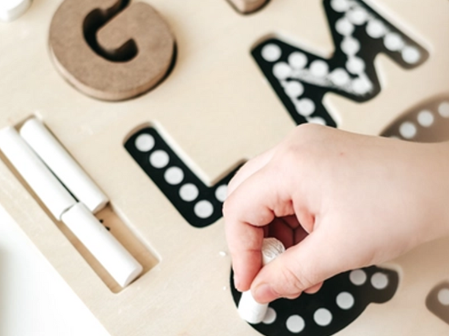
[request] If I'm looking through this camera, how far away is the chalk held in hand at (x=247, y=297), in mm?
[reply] I'd estimate 405 mm.
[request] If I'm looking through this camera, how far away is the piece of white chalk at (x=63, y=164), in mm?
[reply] I'd estimate 423 mm.
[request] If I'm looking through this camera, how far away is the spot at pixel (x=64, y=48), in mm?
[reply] I'd estimate 437 mm.
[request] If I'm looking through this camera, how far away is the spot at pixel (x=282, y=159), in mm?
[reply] I'd estimate 394 mm.
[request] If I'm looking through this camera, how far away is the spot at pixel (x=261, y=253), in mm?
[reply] I'd estimate 403 mm.
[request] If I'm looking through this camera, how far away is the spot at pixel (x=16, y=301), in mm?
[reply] I'd estimate 423 mm.
